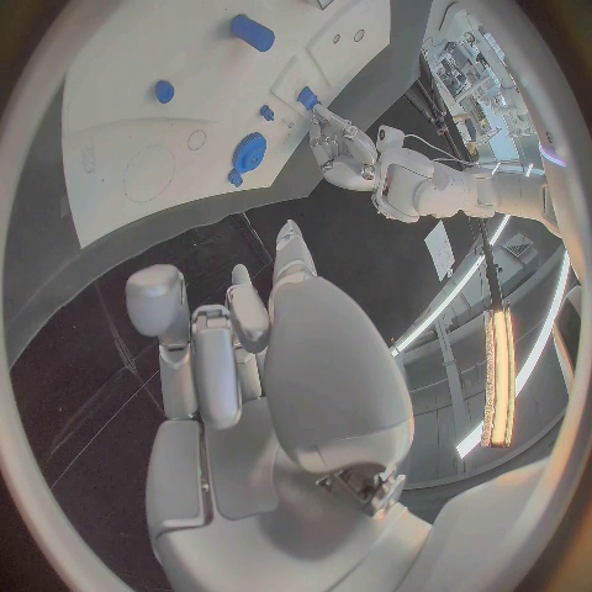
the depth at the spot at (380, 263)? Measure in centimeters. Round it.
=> Approximately 101 centimeters.
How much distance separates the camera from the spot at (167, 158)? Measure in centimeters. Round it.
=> Approximately 13 centimeters.
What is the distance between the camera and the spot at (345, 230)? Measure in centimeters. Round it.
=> Approximately 99 centimeters.
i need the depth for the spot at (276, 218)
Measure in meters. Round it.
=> Approximately 0.98 meters.
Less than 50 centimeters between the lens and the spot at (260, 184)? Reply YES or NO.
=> YES.
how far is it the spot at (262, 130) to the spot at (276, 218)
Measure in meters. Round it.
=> Approximately 0.79 meters.
